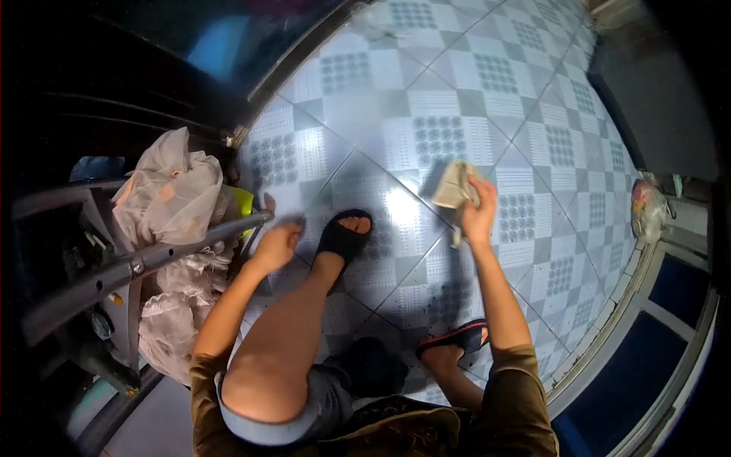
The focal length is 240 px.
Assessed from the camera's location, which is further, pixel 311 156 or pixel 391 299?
pixel 391 299

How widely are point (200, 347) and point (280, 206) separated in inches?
15.63

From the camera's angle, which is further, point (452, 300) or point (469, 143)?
point (452, 300)

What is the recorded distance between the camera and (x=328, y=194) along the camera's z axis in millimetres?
570

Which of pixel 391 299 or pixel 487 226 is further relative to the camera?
pixel 391 299

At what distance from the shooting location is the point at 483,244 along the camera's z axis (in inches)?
14.89

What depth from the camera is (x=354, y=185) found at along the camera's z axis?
1.866 ft

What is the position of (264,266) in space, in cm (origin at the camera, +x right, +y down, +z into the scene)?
(-18.7, 5.6, 38.7)

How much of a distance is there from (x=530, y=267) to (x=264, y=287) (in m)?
0.788

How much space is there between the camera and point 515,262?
0.597m

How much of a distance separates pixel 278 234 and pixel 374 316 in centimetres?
35.7

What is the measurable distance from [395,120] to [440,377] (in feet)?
2.196

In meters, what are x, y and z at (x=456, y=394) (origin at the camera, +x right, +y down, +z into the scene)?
(0.221, 0.407, 0.467)

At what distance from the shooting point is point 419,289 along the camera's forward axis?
2.011 feet

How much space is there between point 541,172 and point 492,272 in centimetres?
44.0

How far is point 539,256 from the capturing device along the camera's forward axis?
0.593 m

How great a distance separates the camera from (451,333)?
626 millimetres

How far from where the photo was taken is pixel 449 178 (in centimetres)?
44.4

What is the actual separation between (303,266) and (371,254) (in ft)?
0.593

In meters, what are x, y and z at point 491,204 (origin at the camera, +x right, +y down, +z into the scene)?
(0.233, -0.059, 0.402)

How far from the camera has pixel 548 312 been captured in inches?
24.98

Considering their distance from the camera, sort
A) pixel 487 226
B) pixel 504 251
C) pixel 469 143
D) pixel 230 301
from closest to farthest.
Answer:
pixel 230 301
pixel 487 226
pixel 469 143
pixel 504 251

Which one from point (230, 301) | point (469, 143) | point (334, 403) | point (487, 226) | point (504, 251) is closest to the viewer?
point (334, 403)
